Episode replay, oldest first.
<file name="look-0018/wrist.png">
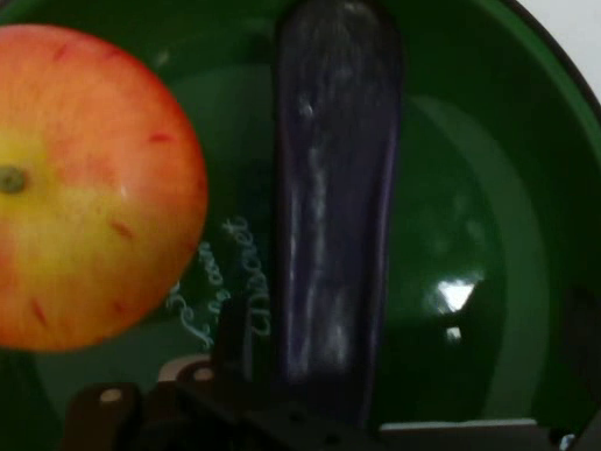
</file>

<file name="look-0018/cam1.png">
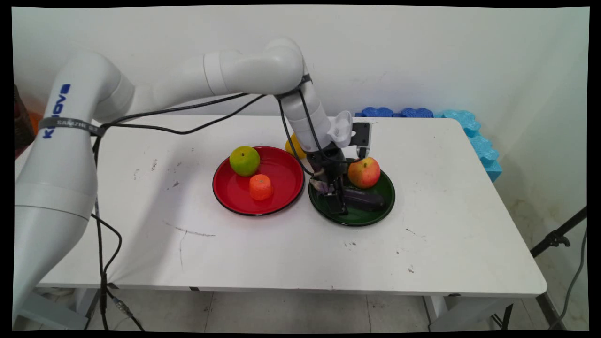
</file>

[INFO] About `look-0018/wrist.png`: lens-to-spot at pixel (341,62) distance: 0.198 m.
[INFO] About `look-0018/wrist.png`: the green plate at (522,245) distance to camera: 0.223 m.
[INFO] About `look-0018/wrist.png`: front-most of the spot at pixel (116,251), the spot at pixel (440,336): The spot at pixel (116,251).
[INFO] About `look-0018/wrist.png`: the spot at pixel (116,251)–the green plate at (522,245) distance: 0.127 m.
